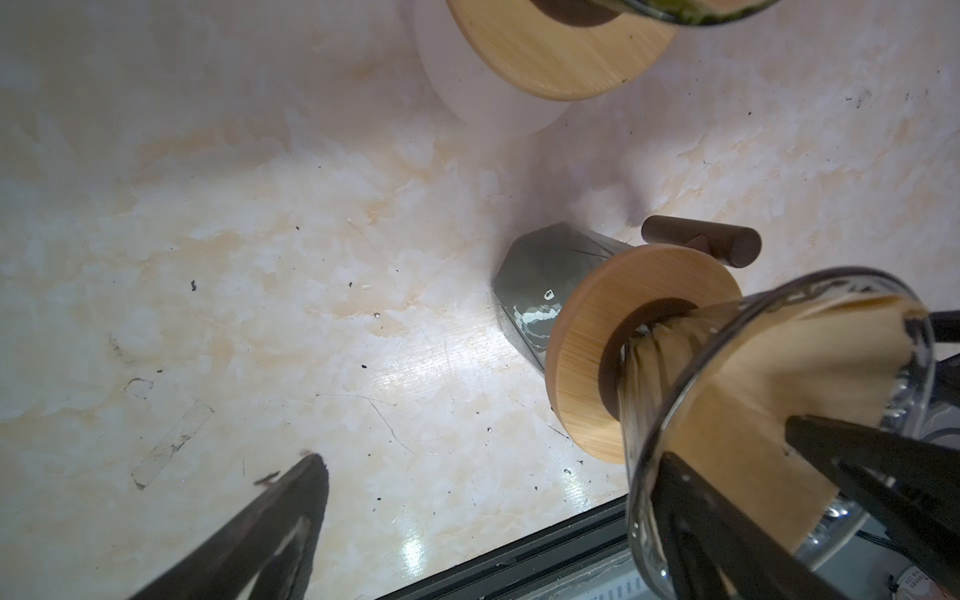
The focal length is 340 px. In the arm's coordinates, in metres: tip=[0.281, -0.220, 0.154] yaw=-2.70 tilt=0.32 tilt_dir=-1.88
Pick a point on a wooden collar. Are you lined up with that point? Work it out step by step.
Wooden collar: pixel (576, 338)
Going straight down, the gripper lands at: (435, 312)
Offset right in the picture ≈ 0.049 m
Offset up in the picture ≈ 0.019 m, ignoring height (the point only appears below the landing spot because of the viewpoint)
Picture right, in the arm's axes = (cos(yaw), sin(yaw)) = (cos(-2.70), sin(-2.70)) = (-0.904, -0.427)
Picture up, in the arm's axes = (-sin(yaw), cos(yaw)) = (0.427, -0.904)
Move = offset right × picture right + offset up × picture up = 0.049 × (-0.904, -0.427) + 0.019 × (0.427, -0.904) = (-0.036, -0.038) m
New position = tip + move = (0.281, -0.220) + (-0.036, -0.038) = (0.245, -0.258) m
Length of the move = √((-0.036)² + (-0.038)²) = 0.052 m
Lined up (within 0.02 m)? 0.052 ≥ 0.02, so no
